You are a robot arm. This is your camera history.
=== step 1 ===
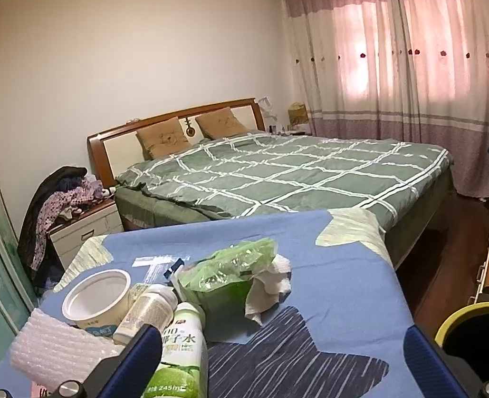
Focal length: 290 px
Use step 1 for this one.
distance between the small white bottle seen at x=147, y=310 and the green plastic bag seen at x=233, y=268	0.12 m
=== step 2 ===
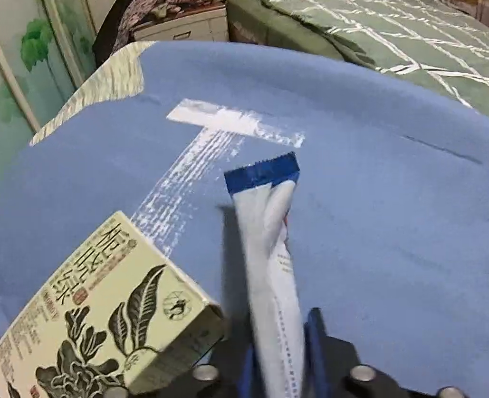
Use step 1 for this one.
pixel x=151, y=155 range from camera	2.56 m
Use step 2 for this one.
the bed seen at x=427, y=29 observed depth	1.05 m
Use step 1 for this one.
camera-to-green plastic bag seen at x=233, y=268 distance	0.36 m
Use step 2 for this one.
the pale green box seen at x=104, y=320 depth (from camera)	0.10 m
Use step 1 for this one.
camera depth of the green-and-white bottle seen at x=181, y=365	0.23 m
